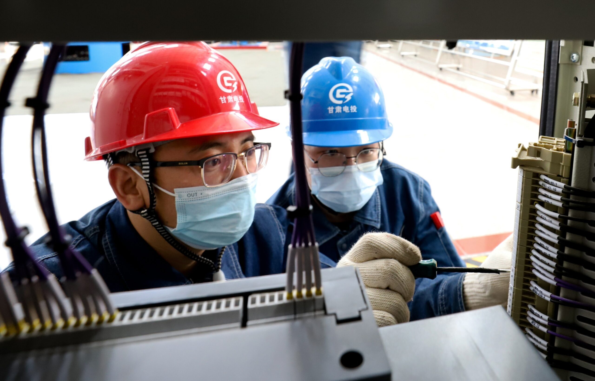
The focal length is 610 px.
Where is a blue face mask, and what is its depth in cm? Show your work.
Location: (213, 212)
Opposite edges: (168, 229), (255, 197)
Size in pixels = √((255 − 168)² + (229 − 197)²) = 93 px
Real size ≈ 13.4 cm
Distance from the camera = focal length × real size ÷ size in pixels = 610 × 13.4 ÷ 93 = 87.9 cm
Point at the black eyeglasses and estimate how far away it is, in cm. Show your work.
Location: (223, 164)
Opposite edges: (129, 165), (267, 158)
Size in pixels = √((267 − 129)² + (165 − 158)²) = 138 px
Real size ≈ 19.6 cm
Distance from the camera = focal length × real size ÷ size in pixels = 610 × 19.6 ÷ 138 = 86.6 cm
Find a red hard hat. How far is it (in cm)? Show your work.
Location: (168, 99)
Opposite edges: (91, 111), (245, 86)
Size in pixels = √((245 − 91)² + (111 − 86)²) = 156 px
Real size ≈ 21.1 cm
Distance from the camera = focal length × real size ÷ size in pixels = 610 × 21.1 ÷ 156 = 82.5 cm
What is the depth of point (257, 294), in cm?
48.7
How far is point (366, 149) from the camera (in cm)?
114.2
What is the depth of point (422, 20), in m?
0.391
